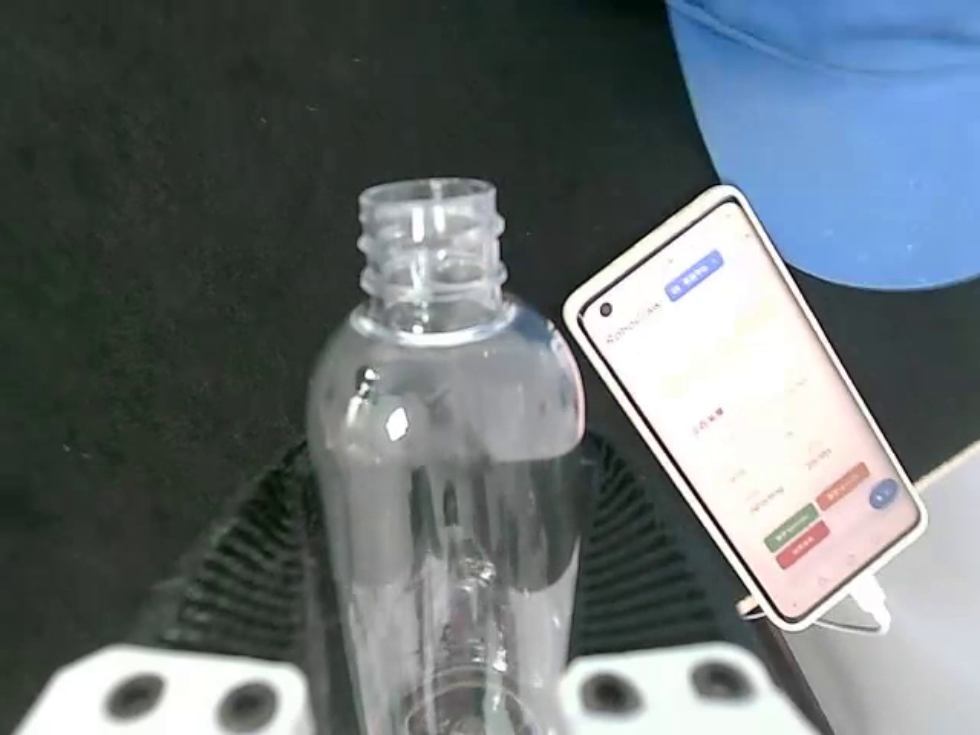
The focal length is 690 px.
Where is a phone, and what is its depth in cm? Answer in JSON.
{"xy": [743, 414], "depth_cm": 25.4}
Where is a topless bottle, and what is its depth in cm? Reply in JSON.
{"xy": [444, 429], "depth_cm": 11.0}
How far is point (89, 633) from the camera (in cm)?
23.1
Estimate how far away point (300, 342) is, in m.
0.228
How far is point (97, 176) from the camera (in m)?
0.212
